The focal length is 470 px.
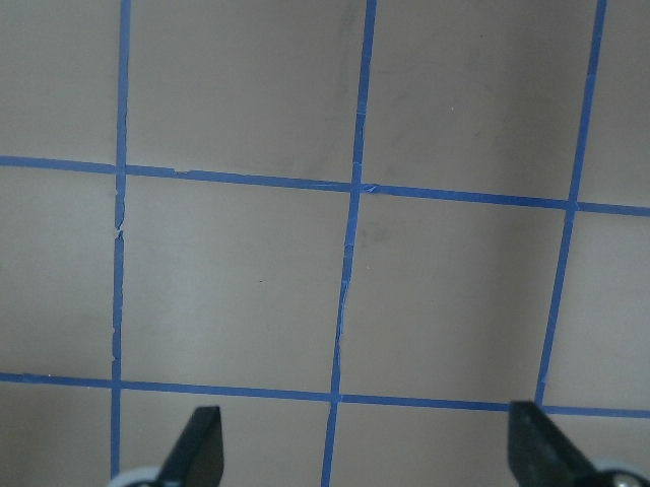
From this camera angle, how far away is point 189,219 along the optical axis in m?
0.496

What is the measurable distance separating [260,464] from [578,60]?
0.562m

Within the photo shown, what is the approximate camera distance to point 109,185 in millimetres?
487

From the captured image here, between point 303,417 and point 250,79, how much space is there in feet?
1.223

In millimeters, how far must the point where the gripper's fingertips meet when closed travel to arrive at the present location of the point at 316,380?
383

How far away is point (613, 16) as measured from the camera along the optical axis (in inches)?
18.96

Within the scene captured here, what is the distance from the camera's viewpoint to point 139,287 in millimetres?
505

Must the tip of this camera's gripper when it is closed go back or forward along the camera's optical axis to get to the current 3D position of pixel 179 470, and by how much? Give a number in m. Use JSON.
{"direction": "back", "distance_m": 0.050}

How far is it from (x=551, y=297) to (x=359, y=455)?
28.4cm

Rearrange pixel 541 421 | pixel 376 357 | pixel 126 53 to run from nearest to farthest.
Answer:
pixel 541 421 < pixel 126 53 < pixel 376 357

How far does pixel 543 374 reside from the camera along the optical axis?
54.1cm

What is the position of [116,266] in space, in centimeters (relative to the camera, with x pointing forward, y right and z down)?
(50.0, -22.3, 2.2)

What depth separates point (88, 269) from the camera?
0.499 m

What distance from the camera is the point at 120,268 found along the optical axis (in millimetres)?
501

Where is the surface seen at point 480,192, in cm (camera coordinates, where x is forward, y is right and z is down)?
(50.5, 16.6, -5.7)

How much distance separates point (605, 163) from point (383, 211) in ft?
0.805

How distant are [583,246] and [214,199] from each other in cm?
40.4

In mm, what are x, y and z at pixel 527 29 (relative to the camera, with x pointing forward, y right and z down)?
(480, 206, -221)

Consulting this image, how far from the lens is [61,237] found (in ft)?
1.617

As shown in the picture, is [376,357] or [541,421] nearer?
[541,421]

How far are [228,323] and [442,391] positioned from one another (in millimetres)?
255

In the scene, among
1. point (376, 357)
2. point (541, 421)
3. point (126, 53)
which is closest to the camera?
point (541, 421)

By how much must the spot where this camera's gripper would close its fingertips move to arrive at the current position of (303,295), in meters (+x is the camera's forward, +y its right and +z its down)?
(0.354, -0.037, -0.003)

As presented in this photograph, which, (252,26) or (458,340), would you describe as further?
(458,340)

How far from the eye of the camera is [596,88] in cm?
49.3

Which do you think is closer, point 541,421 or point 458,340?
point 541,421

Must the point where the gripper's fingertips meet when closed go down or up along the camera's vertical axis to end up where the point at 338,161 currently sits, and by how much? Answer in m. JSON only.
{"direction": "up", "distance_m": 0.146}
